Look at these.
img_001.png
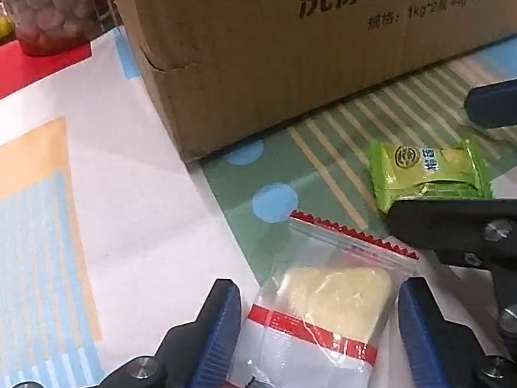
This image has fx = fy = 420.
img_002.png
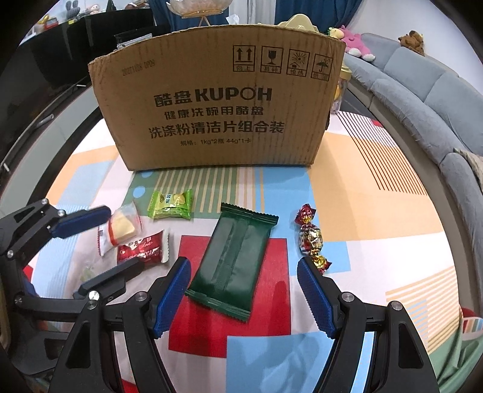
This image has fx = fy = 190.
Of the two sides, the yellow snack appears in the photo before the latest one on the right.
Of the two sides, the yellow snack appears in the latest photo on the left.
